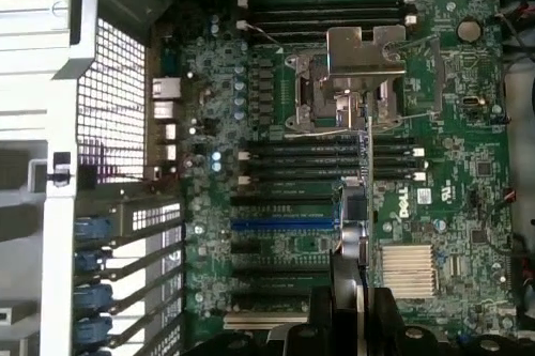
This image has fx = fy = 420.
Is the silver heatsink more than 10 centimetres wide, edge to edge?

No

